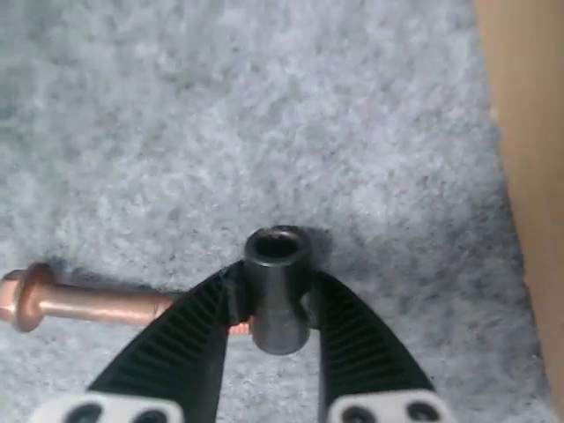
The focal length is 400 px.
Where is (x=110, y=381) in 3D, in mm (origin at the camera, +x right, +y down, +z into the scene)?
(-36, 34, 80)

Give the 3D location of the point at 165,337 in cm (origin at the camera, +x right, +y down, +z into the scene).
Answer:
(-2.9, 2.9, 9.2)

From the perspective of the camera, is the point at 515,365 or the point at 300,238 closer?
the point at 300,238

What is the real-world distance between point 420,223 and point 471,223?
0.013 metres

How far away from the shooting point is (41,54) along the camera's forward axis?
93 mm

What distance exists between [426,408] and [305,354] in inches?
2.68

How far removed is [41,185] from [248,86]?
6.6cm

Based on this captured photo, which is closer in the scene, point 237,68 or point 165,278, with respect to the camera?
point 237,68

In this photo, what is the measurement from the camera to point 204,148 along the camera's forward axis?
0.102 metres

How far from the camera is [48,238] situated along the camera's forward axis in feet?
0.395

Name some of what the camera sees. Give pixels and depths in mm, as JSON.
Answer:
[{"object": "cardboard box", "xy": [533, 132], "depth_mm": 73}, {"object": "copper bolt", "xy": [84, 302], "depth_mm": 119}, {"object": "black sleeve", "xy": [279, 292], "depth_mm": 100}]

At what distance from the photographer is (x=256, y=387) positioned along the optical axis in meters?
0.148

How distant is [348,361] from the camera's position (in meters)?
0.088

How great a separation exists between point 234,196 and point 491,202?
0.068m

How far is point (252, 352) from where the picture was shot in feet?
0.456

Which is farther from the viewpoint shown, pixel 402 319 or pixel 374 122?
pixel 402 319

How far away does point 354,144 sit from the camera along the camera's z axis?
9.9cm

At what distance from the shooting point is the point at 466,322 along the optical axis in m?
0.125
